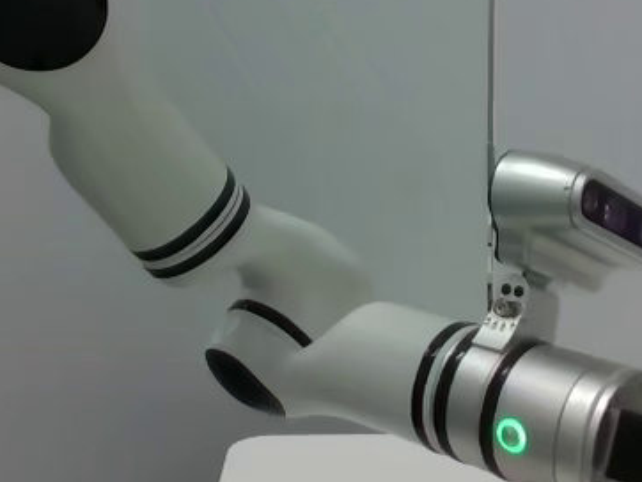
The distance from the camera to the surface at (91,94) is 43.9 cm.
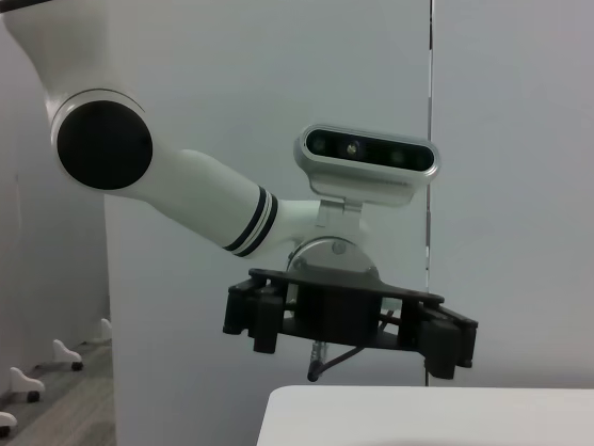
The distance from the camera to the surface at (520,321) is 79.0 cm.
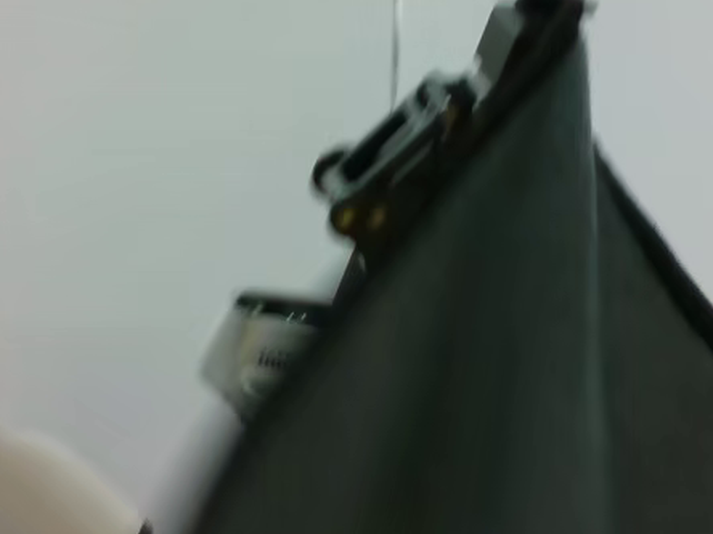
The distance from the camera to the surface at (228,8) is 77.5 cm.
